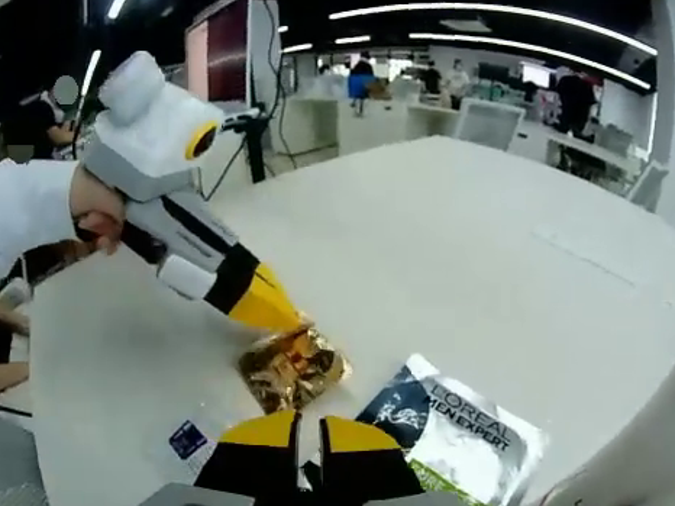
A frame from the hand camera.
Query: nearer the camera? the small blue sticker located at (189, 438) or pixel (475, 81)
Tell me briefly.
Result: The small blue sticker located at (189, 438), I think.
Query: please estimate depth for the silver-and-dark sachet located at (454, 437)
Tell me briefly.
Result: About 14.7 cm.
Query: Need the farther of the crumpled gold packet located at (293, 363) and pixel (178, 261) from the camera. Answer in a sentence.
Result: The farther one is the crumpled gold packet located at (293, 363).
Query: Please compare pixel (500, 419) and pixel (77, 180) and say which is nearer to the camera. Answer in a sentence.
Result: Pixel (77, 180) is in front.
